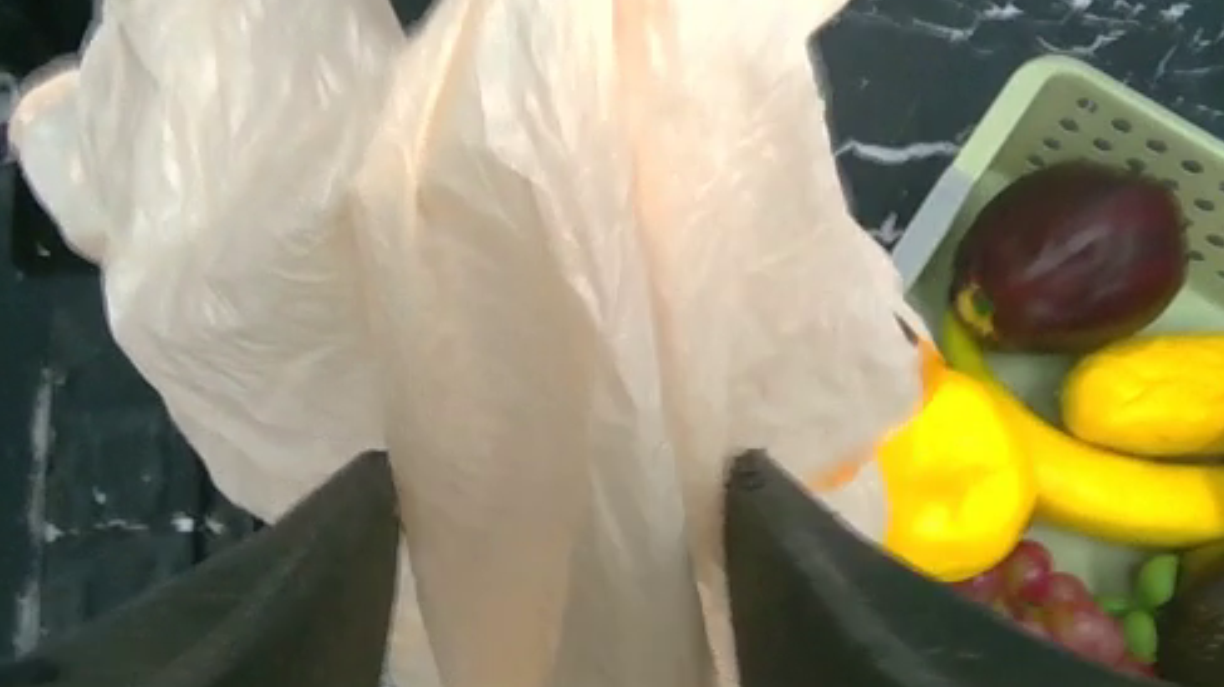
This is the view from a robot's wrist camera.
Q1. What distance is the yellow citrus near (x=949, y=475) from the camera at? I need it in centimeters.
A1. Approximately 34.9 cm.

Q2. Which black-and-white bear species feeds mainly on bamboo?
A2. The giant panda

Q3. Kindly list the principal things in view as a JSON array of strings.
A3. ["whitish plastic bag", "pale green perforated basket", "dark purple rounded item", "banana-like yellow item", "yellow rounded items", "reddish grapes", "small green items", "black surface with white veining", "dark gripper fingers"]

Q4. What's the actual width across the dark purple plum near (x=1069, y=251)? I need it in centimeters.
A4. About 8.2 cm across.

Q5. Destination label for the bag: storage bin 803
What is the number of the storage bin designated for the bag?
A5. 803

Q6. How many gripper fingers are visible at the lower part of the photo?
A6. Two gripper fingers

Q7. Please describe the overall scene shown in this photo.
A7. A gripper with two dark fingers is positioned over a crumpled, whitish plastic bag that occupies much of the view. To the right, a pale green perforated basket holds assorted produce-like items in yellow, dark purple, reddish and green tones. The surface beneath is black with white, marble-like veining.

